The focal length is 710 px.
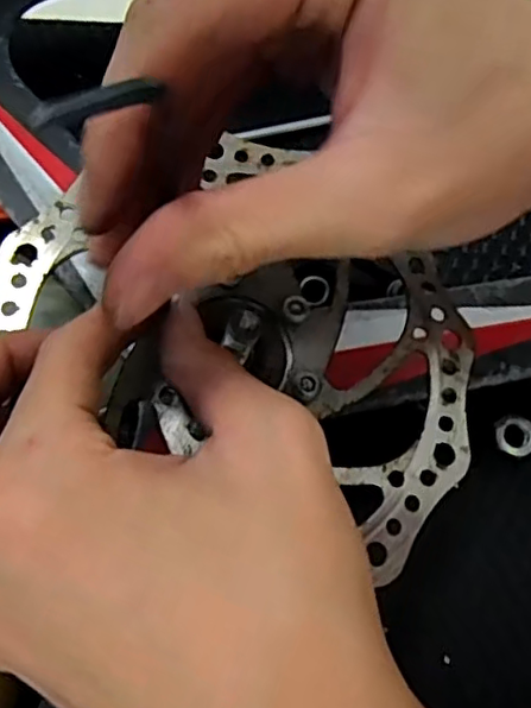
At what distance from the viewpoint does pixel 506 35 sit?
0.141 metres

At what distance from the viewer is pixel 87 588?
0.435 feet

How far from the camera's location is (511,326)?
274 mm

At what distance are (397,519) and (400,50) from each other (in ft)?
0.448

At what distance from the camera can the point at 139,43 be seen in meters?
0.126

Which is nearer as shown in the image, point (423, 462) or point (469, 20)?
point (469, 20)

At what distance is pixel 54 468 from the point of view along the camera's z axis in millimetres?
133

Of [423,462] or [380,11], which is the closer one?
[380,11]

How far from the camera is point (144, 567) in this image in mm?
134

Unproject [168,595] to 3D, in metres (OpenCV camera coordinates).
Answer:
(-0.018, 0.044, 0.134)

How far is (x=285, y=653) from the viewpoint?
135mm

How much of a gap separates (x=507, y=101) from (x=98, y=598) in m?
0.125

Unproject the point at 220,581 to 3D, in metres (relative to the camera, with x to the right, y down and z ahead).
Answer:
(-0.009, 0.042, 0.137)

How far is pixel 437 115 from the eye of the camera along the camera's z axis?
13.9cm

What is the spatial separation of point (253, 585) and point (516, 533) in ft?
0.609

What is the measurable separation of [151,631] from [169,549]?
14 mm

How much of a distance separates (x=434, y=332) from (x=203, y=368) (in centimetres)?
8.8

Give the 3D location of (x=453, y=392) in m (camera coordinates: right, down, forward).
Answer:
(0.059, 0.012, 0.230)

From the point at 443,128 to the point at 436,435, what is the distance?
0.364 ft

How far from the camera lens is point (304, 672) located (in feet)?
0.440

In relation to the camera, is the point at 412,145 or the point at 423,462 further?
the point at 423,462
